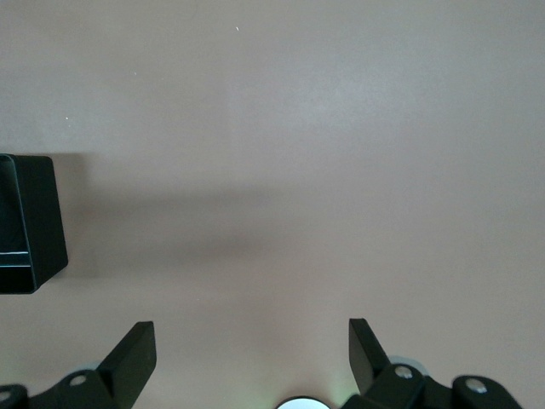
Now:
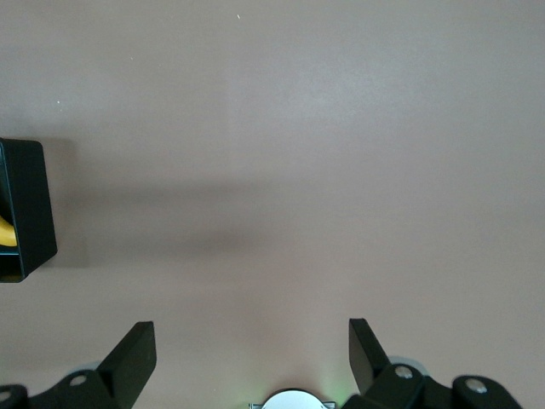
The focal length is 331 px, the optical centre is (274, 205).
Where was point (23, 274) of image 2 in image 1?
[35, 286]
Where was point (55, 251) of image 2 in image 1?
[66, 263]
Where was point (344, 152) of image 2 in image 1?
[346, 158]
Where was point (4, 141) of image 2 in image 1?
[16, 158]
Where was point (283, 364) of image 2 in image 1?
[291, 371]
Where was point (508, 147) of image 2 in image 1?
[514, 148]
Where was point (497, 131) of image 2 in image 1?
[502, 132]
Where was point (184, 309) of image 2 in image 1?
[192, 318]
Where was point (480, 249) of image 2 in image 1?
[489, 252]
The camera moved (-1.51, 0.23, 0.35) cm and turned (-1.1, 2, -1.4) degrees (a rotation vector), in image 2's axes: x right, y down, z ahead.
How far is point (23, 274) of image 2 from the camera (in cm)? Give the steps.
Same point in image 1: (35, 286)
Lens distortion: small
Corrected for the turn = (35, 286) rotated by (1.1, -2, 1.4) degrees = (16, 275)
Parallax in x = 16 − 23 = -7 px, too small to triangulate
Depth by eye ≈ 55.3 cm
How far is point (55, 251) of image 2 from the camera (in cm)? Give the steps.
Same point in image 1: (66, 263)
Lens distortion: small
Corrected for the turn = (66, 263) rotated by (1.1, -2, 1.4) degrees = (49, 252)
Parallax in x = 49 − 55 = -6 px, too small to triangulate
Depth by eye ≈ 64.3 cm
